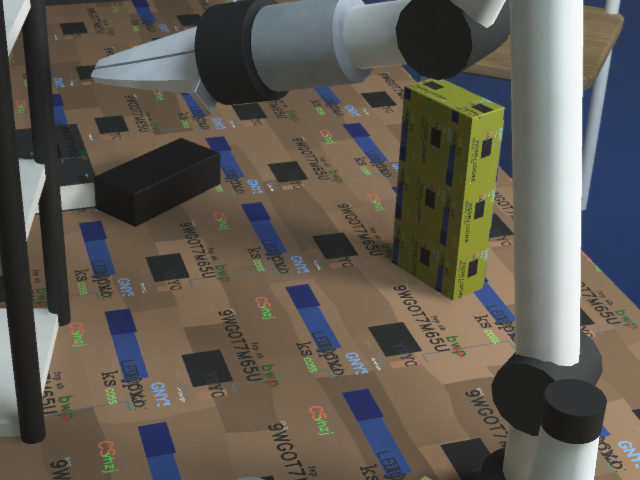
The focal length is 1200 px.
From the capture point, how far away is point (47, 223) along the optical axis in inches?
38.70

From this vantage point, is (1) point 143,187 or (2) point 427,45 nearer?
(2) point 427,45

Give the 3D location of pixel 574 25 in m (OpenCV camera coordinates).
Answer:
(0.143, -0.121, 0.677)

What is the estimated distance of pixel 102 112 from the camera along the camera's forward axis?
1423mm

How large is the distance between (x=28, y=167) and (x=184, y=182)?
28.8 centimetres

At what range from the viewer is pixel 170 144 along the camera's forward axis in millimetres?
1268

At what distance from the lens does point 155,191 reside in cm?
119.3

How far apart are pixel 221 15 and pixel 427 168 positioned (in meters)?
0.30

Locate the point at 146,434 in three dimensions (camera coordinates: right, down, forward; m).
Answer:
(-0.131, 0.147, 0.912)

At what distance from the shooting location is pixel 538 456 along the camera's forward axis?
1.973 feet

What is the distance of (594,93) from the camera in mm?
2575

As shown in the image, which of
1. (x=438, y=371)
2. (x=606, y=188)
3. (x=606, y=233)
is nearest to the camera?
(x=438, y=371)

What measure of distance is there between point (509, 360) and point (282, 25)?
0.872 ft

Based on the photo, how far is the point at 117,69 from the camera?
2.940 ft

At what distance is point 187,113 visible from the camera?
1429 millimetres

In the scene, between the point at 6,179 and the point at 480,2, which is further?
the point at 6,179

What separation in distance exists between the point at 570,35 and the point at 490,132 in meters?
0.34
